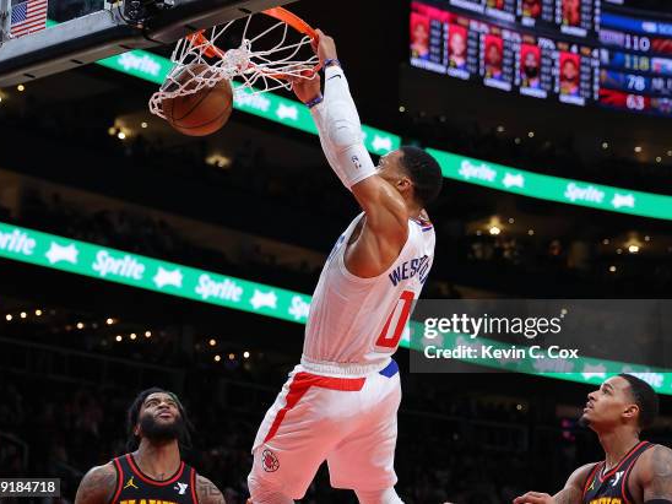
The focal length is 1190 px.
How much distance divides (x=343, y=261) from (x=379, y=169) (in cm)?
50

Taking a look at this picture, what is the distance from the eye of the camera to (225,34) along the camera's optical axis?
22.8 meters

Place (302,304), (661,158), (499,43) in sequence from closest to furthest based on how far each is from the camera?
1. (302,304)
2. (499,43)
3. (661,158)

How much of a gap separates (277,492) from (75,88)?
68.3ft

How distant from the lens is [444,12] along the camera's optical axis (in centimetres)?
2763

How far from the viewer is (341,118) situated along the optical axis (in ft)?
16.6

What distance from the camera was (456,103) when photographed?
104ft

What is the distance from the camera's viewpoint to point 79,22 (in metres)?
6.06

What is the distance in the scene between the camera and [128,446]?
7206mm

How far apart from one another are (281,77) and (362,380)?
61.9 inches

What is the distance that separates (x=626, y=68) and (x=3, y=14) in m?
24.6

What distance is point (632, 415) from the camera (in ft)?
20.7

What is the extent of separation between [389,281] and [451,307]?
851 inches

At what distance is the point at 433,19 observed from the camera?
27.4 metres

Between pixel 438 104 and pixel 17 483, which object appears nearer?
pixel 17 483

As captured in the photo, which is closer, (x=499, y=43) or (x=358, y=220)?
(x=358, y=220)

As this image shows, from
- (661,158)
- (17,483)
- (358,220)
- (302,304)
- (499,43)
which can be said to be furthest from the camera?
(661,158)

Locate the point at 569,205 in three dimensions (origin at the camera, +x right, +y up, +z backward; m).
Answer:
(5.79, 1.16, -29.42)

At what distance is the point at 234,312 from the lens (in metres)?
23.0

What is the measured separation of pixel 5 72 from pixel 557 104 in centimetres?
2617

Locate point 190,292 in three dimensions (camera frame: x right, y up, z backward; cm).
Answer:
(-265, -74, -2170)

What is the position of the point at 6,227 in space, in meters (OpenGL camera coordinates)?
(-5.30, 0.39, -19.14)

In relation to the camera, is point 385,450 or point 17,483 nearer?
point 385,450
